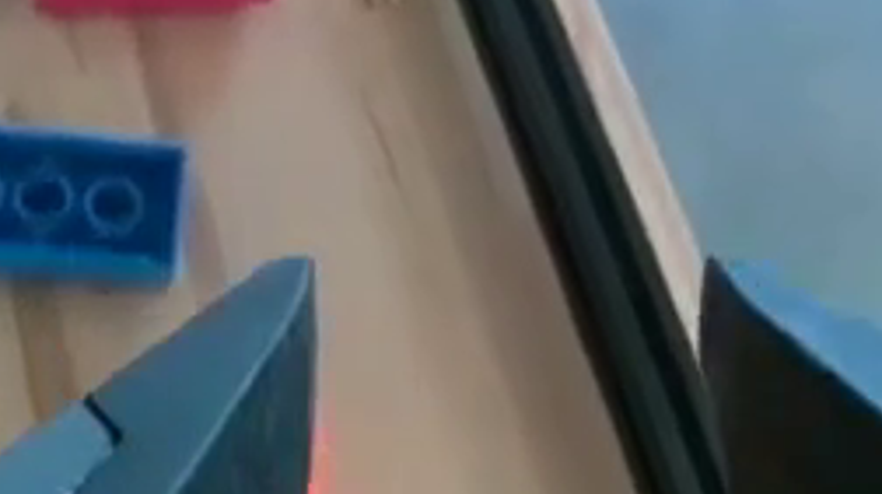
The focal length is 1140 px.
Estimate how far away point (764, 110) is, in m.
1.464
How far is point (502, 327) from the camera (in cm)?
30.7
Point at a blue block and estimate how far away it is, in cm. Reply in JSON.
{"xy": [29, 204], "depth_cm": 26.8}
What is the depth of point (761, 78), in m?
1.484
